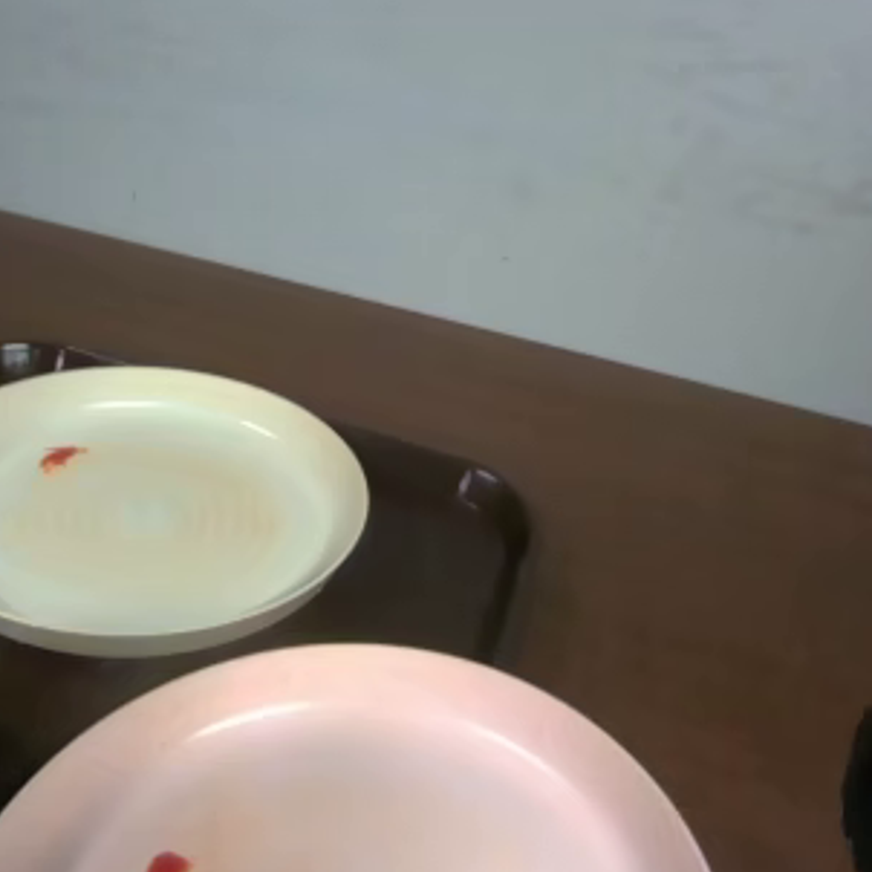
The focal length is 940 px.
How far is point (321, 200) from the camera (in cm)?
63.2
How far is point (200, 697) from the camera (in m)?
0.292
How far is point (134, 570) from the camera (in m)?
0.368
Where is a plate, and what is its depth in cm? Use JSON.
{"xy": [373, 786], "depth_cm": 28.9}
